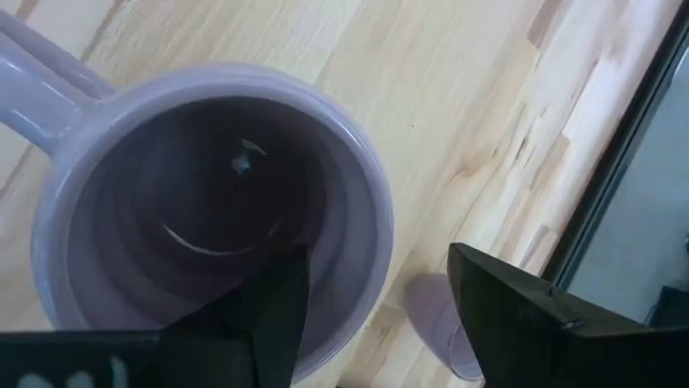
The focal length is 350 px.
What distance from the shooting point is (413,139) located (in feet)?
0.700

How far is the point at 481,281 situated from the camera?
8.4 cm

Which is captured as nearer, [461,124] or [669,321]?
[461,124]

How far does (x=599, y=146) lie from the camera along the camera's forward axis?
0.504 m

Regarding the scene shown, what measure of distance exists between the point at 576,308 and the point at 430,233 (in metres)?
0.355

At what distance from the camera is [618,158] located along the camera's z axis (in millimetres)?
500

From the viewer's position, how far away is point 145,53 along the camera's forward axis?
155 millimetres

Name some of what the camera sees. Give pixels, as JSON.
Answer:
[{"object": "handle", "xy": [44, 80]}, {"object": "lavender mug", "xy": [215, 216]}]

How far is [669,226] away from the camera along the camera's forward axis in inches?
86.86

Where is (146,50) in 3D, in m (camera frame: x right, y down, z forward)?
(-0.089, -0.065, 0.155)

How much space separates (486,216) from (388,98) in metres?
0.297

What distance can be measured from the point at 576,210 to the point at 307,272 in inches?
21.11

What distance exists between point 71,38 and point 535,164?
19.93 inches

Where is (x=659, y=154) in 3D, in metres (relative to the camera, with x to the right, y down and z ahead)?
(1.855, -0.245, 2.041)

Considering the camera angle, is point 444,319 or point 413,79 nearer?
point 413,79

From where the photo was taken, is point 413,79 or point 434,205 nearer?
point 413,79

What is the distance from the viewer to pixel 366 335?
402 millimetres

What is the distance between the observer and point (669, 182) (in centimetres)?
212.9
